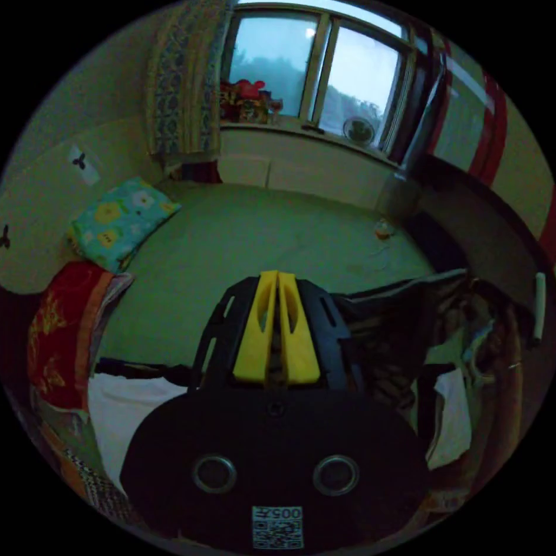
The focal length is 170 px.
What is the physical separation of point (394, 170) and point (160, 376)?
2.218 metres

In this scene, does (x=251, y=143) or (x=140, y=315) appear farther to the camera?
(x=251, y=143)

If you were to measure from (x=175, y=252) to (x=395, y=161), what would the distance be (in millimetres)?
2041

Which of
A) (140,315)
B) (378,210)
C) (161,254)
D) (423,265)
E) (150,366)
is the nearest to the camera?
(150,366)

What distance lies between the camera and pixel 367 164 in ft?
4.087

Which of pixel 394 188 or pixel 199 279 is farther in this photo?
pixel 394 188

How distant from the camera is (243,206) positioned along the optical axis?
3.768 feet

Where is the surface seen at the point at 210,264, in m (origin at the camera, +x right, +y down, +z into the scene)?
(-0.317, -0.066, 0.747)

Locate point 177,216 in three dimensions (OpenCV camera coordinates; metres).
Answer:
(-0.686, -0.427, 0.973)

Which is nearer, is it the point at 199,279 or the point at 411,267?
the point at 199,279

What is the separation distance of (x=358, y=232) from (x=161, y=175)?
1.943 m

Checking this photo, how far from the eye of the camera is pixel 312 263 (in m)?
0.858

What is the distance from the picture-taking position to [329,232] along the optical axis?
1.089 meters

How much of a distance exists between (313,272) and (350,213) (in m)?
0.927

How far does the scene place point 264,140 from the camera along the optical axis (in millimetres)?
1152

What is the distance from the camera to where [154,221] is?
824 mm

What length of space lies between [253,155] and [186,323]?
145.2 cm

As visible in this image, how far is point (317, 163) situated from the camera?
129.8 centimetres

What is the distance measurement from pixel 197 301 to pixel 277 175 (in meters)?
1.348

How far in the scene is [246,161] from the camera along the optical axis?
1.287m

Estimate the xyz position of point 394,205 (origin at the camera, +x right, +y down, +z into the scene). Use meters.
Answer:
(1.299, -0.824, 1.490)

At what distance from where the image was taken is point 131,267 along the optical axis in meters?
0.658

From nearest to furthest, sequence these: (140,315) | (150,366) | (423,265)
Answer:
(150,366) → (140,315) → (423,265)
